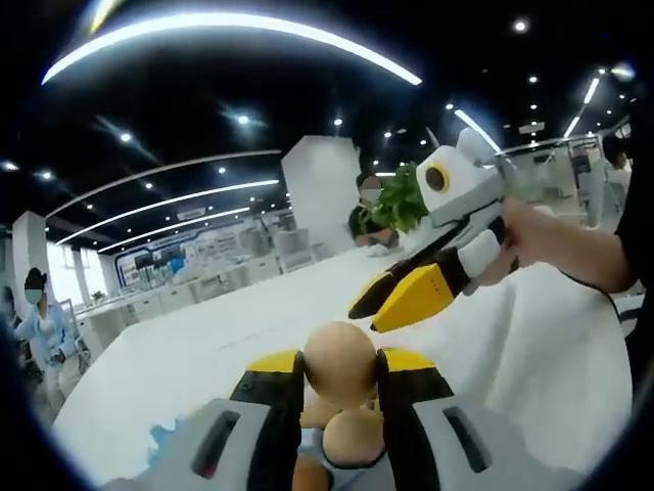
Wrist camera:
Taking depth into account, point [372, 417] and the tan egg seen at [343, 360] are 6.0 cm apart.
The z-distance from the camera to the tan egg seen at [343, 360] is 9.1 cm.
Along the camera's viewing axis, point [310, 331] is 37.1 cm out.
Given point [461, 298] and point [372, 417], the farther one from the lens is point [461, 298].
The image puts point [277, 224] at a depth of 548.8 cm.
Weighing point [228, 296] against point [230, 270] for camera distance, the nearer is point [228, 296].
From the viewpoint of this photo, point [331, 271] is 87.2 cm away.
